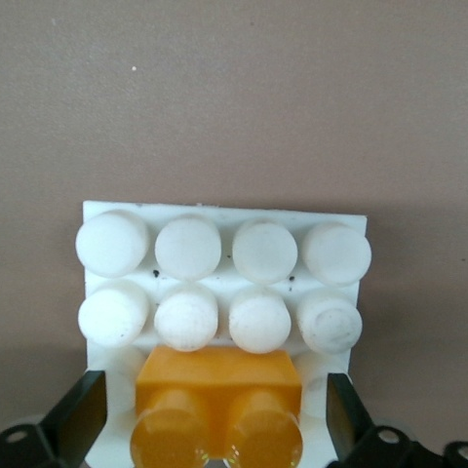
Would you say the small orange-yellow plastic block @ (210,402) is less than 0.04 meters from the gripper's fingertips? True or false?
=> True.
